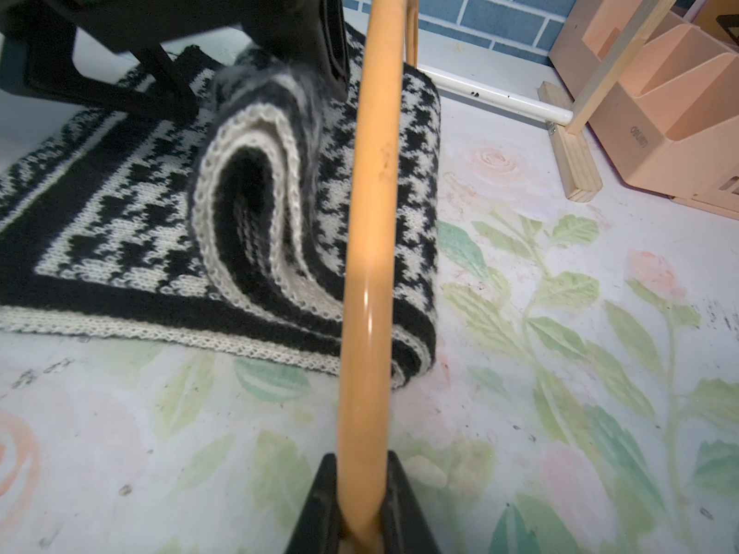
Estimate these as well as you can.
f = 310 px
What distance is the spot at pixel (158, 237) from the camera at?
15.3cm
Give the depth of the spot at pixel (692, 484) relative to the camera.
16.0cm
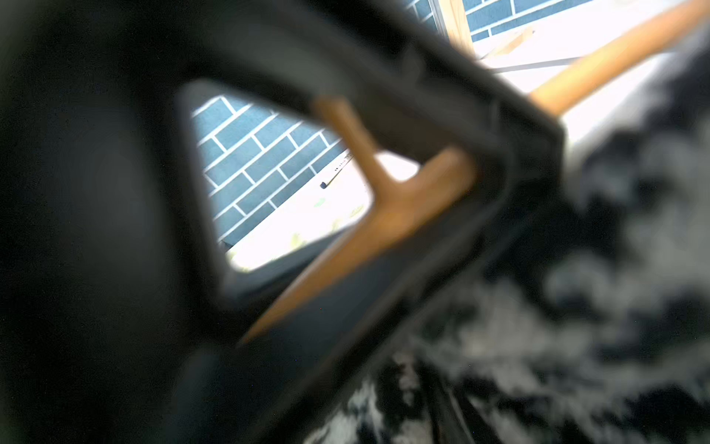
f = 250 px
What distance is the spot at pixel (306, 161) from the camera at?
56.9cm
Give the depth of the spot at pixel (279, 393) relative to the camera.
3.2cm
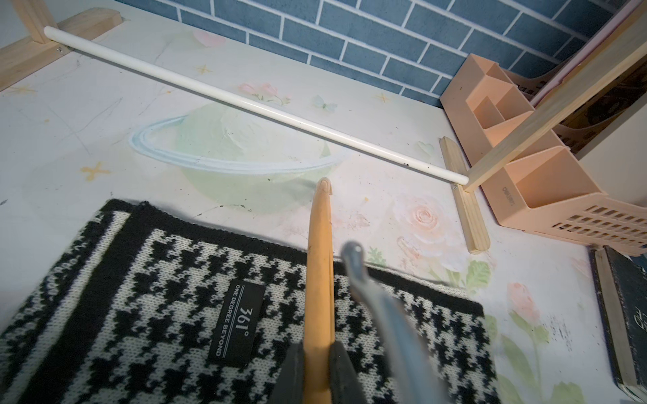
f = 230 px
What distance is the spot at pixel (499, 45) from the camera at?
45.4cm
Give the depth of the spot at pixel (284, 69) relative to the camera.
40.8cm
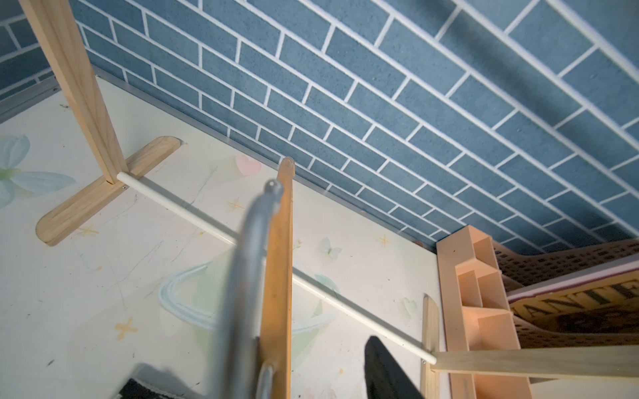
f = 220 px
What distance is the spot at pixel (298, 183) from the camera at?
48.2cm
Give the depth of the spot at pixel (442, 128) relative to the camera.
36.0cm
